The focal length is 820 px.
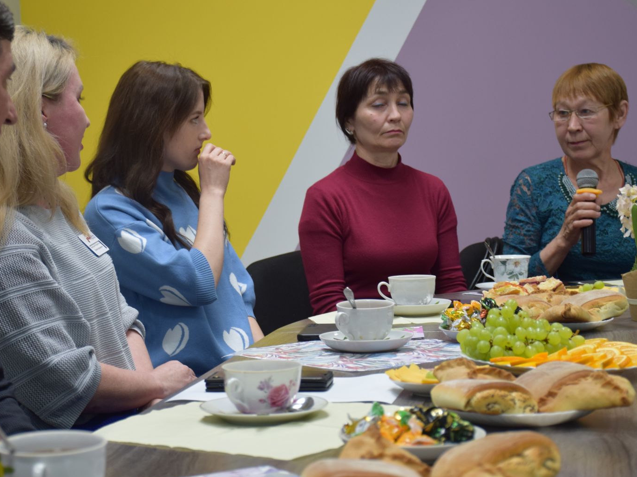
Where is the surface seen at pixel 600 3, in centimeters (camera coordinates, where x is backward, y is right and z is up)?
(-368, 126, 105)

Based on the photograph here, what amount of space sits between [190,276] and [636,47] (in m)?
2.63

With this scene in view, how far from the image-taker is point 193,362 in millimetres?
2050

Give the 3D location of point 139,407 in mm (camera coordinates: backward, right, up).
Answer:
(-1631, -360, -339)

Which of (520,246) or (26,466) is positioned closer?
(26,466)

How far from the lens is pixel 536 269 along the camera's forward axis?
104 inches

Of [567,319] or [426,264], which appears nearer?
[567,319]

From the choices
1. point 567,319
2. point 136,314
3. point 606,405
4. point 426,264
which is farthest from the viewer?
point 426,264

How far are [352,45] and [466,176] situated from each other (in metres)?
0.81

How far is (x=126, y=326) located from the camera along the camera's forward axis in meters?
1.81

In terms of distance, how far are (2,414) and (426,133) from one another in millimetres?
2892

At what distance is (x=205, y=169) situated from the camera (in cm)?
218

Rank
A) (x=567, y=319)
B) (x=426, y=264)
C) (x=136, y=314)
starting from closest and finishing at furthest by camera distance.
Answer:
(x=567, y=319) → (x=136, y=314) → (x=426, y=264)

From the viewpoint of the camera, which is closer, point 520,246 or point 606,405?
point 606,405

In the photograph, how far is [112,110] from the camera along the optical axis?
219 centimetres

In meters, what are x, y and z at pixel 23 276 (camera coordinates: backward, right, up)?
(-1.41, -0.52, -0.07)

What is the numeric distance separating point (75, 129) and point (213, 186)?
0.52m

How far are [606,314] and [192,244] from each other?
1.08 meters

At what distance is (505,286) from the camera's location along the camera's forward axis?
1.87 meters

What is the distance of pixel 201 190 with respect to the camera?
7.21 feet

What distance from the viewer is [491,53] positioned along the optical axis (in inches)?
148

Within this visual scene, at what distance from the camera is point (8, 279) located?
1.39 metres

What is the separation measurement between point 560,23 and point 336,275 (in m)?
1.94
